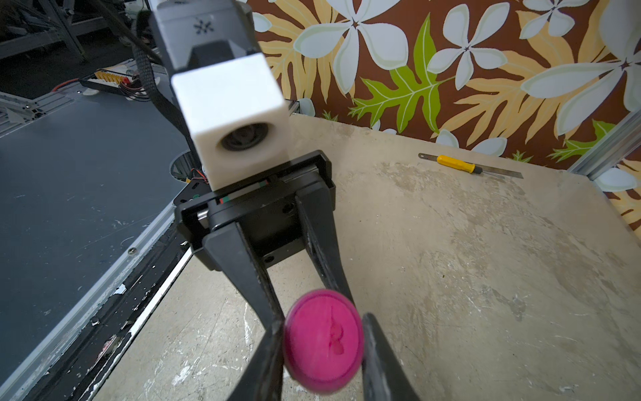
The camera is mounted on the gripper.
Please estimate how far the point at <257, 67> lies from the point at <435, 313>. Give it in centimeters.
Looks like 33.7 cm.
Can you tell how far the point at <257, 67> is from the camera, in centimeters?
About 7.2 cm.
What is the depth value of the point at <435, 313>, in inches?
Maybe 11.7 in.
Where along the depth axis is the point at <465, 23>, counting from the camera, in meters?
0.432 m.
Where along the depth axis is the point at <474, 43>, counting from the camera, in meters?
It's 0.447 m away.
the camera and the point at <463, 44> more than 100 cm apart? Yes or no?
no
